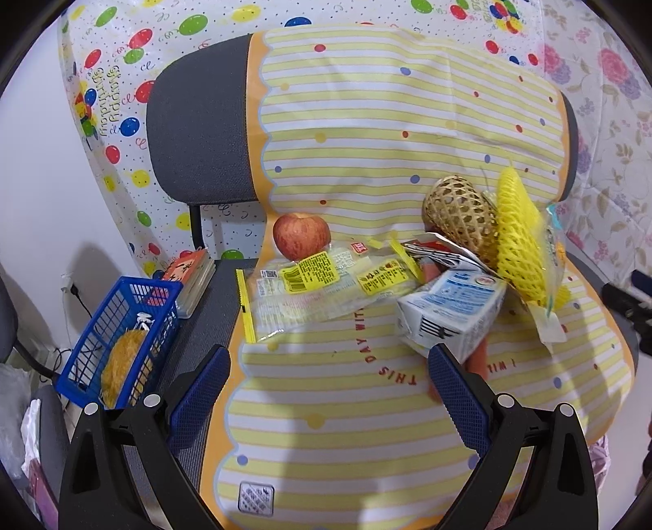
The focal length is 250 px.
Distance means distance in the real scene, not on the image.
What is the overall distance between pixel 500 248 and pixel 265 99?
1.079ft

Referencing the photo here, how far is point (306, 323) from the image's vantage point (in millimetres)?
266

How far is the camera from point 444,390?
8.8 centimetres

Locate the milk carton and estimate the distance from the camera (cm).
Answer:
(452, 314), 17.1 cm

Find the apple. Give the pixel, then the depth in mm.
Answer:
[300, 241], 329 mm

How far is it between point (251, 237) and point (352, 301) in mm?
289

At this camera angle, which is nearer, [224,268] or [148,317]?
[148,317]

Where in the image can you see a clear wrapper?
[318, 294]

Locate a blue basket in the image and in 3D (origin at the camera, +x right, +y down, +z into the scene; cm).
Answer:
(122, 338), at (-23.8, 7.1, 21.4)

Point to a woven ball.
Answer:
[461,216]

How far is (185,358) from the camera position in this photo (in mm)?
235

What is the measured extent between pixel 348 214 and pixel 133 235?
1.584 ft

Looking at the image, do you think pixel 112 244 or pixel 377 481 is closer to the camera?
pixel 377 481

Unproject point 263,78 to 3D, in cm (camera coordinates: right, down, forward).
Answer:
(-8.7, -26.9, 25.2)

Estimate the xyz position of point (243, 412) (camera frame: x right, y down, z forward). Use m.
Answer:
(-0.075, 0.119, 0.192)

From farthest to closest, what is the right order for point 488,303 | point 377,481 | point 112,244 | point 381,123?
point 112,244 → point 381,123 → point 488,303 → point 377,481

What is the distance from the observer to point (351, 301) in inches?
11.21

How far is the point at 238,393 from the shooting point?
0.680ft

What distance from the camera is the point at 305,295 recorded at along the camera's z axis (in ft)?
0.980

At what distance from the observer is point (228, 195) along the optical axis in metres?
0.343

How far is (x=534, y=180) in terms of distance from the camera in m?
0.319

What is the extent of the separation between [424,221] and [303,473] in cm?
37.5
